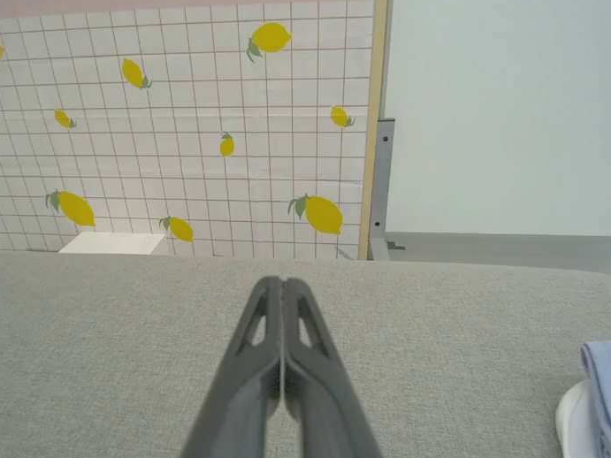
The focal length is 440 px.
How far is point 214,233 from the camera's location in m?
1.004

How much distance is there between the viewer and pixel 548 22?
93.5 centimetres

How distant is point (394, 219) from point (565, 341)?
31.78 inches

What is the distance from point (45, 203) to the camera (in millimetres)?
1004

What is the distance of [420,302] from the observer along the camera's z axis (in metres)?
0.394

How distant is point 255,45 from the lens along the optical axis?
0.826 metres

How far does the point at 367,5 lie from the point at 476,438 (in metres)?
0.735

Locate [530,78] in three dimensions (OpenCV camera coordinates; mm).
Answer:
(480, -320, 985)

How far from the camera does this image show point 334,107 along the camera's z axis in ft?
2.835

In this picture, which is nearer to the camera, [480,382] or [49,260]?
[480,382]

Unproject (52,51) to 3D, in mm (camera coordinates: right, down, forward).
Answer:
(-507, -357, 847)

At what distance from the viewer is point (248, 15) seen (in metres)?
0.804

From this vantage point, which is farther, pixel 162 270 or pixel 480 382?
pixel 162 270

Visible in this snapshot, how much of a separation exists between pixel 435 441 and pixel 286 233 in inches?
29.42

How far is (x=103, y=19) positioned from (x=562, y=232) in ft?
3.758

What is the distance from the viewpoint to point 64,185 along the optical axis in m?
0.978

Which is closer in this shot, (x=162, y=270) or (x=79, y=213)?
(x=162, y=270)

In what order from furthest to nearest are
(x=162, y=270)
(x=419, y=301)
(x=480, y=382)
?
(x=162, y=270)
(x=419, y=301)
(x=480, y=382)

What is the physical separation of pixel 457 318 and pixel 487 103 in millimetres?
779

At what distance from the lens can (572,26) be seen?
935 mm

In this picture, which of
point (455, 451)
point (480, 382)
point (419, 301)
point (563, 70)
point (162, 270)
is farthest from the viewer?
point (563, 70)

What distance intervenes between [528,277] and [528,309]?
69mm

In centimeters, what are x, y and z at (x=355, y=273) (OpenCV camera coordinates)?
(5.0, 4.6, 44.2)
